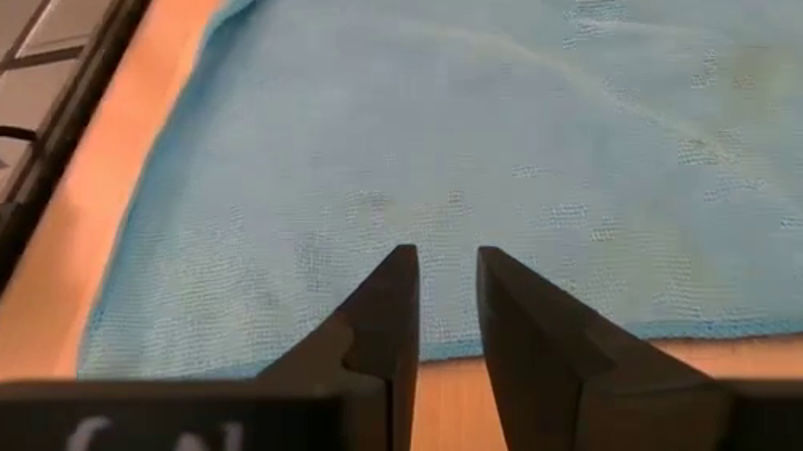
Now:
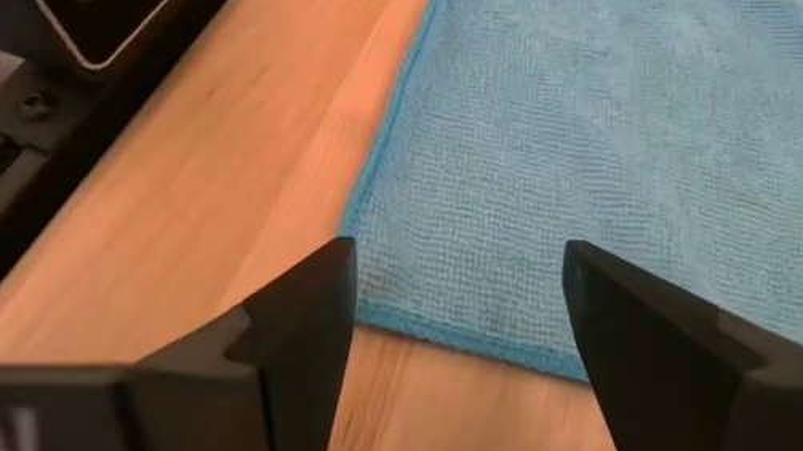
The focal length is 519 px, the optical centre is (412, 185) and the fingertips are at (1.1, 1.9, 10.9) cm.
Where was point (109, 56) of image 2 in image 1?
out of view
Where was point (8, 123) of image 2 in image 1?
out of view
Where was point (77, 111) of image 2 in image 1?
out of view
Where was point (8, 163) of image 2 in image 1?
out of view
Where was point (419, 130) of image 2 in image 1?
[140, 255]
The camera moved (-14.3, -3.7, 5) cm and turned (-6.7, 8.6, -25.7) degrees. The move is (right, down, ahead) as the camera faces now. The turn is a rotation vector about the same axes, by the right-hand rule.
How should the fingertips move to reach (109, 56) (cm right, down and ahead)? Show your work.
Match in image 1: out of view, so can't triangulate
Depth by eye ≈ 12.0 cm
Right of the camera = (x - centre x) × depth / focal length = (109 - 412) × 12.0 / 519 = -7.0 cm
Down from the camera = (y - centre y) × depth / focal length = (56 - 185) × 12.0 / 519 = -3.0 cm
From the fingertips = (right, down, depth) - fingertips = (-7.0, -3.0, 12.0) - (1.1, 1.9, 10.9) = (-8.1, -4.9, 1.1) cm
Is that point where the fingertips would close? no
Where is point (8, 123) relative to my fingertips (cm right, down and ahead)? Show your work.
Match in image 1: out of view, so can't triangulate
Depth by eye ≈ 12.3 cm
Right of the camera = (x - centre x) × depth / focal length = (8 - 412) × 12.3 / 519 = -9.6 cm
Down from the camera = (y - centre y) × depth / focal length = (123 - 185) × 12.3 / 519 = -1.5 cm
From the fingertips = (right, down, depth) - fingertips = (-9.6, -1.5, 12.3) - (1.1, 1.9, 10.9) = (-10.7, -3.4, 1.4) cm
Is that point where the fingertips would close? no
